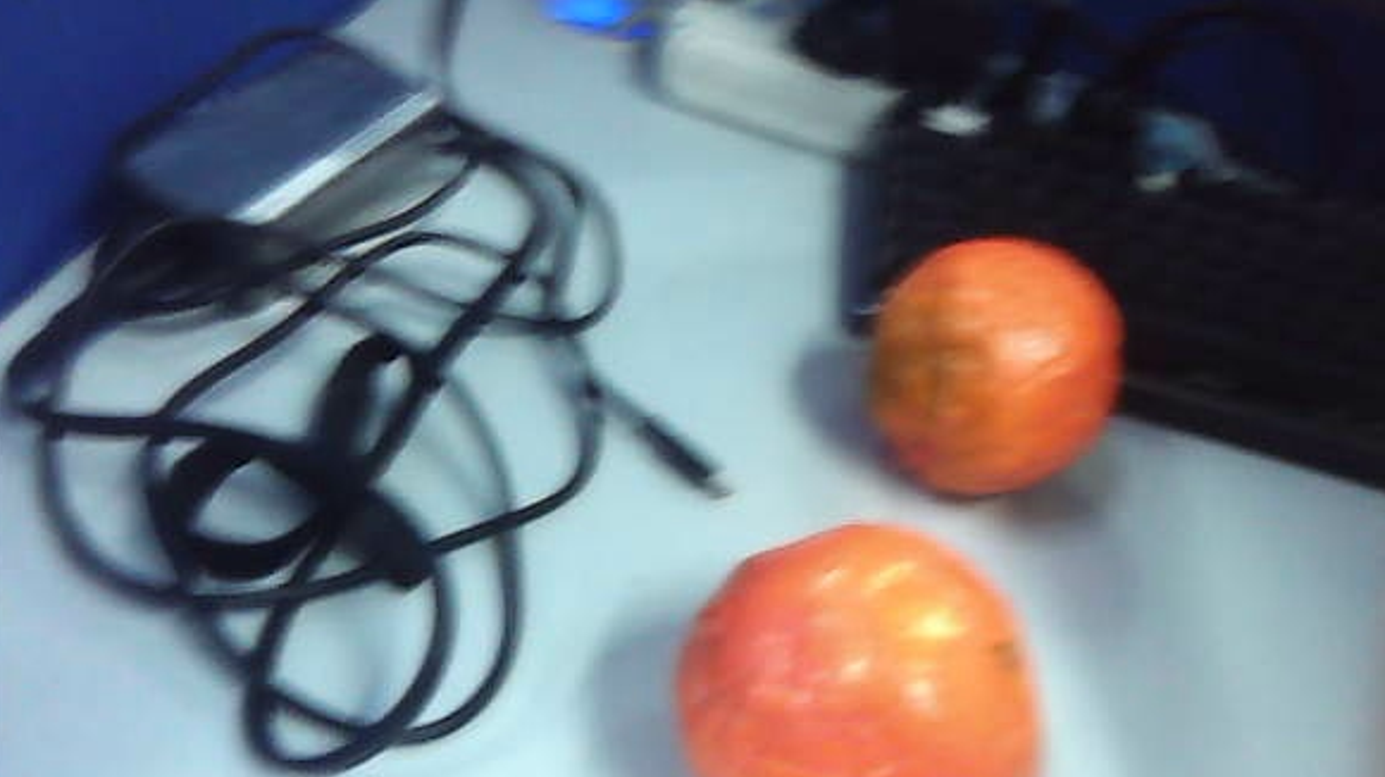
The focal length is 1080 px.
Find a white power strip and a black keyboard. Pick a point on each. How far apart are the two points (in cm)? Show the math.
White power strip: pixel (728, 65), depth ≈ 46.3 cm
Black keyboard: pixel (1295, 318), depth ≈ 40.9 cm
Difference across the image ≈ 24.6 cm
Depth difference = 46.3 - 40.9 = 5.4 cm
Total distance = sqrt(difference across the image^2 + depth difference^2) = sqrt(24.6^2 + 5.4^2) = 25.2 cm
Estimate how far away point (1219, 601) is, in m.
0.344
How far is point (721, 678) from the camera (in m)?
0.210
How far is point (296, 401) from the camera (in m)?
0.300
